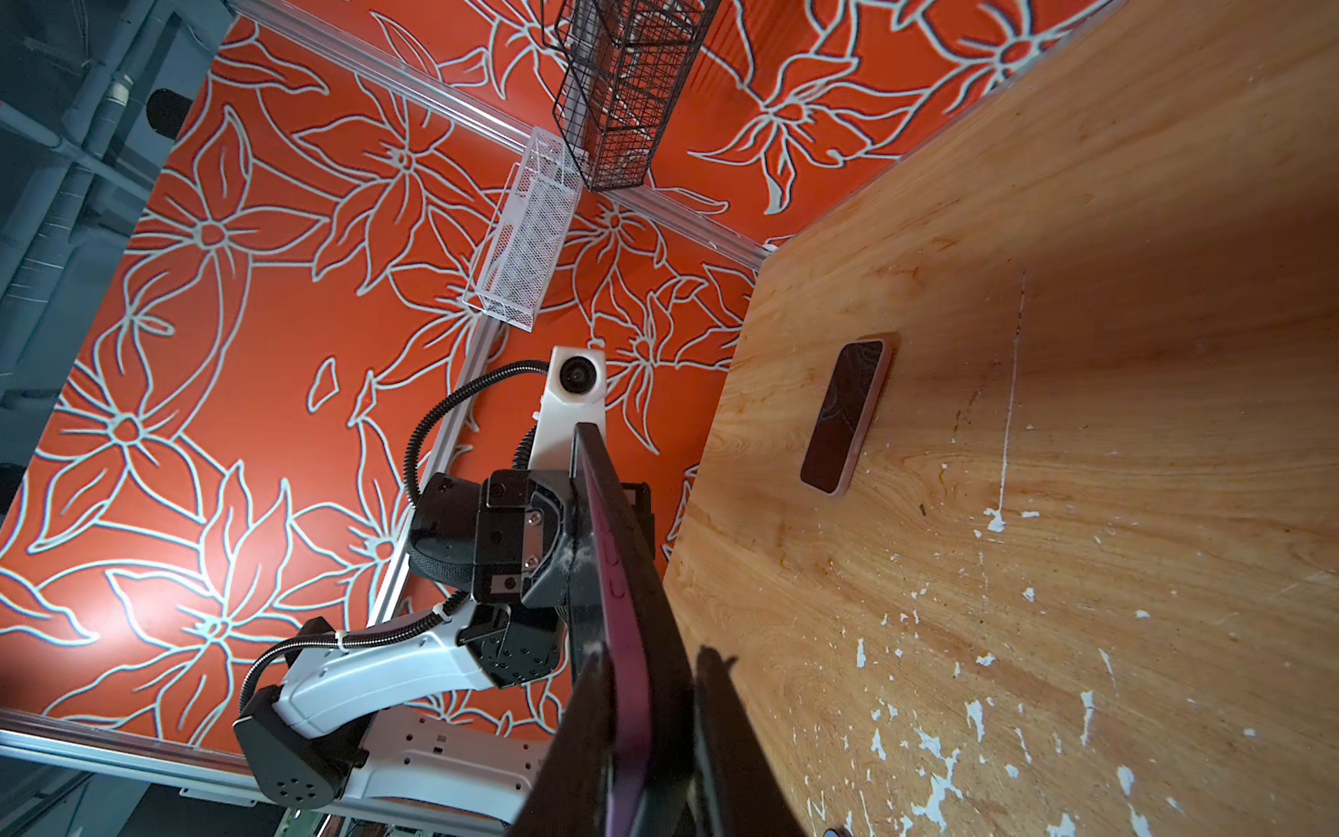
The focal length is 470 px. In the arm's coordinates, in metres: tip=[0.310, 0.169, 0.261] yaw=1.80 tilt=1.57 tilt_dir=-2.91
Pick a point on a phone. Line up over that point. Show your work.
Phone: pixel (867, 356)
Spot straight below the gripper: (649, 673)
Gap right in the picture ≈ 0.014 m
Gap up in the picture ≈ 0.371 m
Picture right, in the arm's axes = (cos(yaw), sin(yaw)) = (cos(1.80), sin(1.80)) = (-0.227, 0.974)
Picture up, in the arm's axes = (-sin(yaw), cos(yaw)) = (-0.974, -0.227)
Move = gap right · picture right + gap up · picture up = 0.014 · (-0.227, 0.974) + 0.371 · (-0.974, -0.227) = (-0.365, -0.071) m
Goal = tip + move = (0.310, 0.169) + (-0.365, -0.071) = (-0.055, 0.098) m
Length of the move = √((-0.365)² + (-0.071)²) = 0.372 m
Already lined up (within 0.02 m)? 0.372 ≥ 0.02, so no
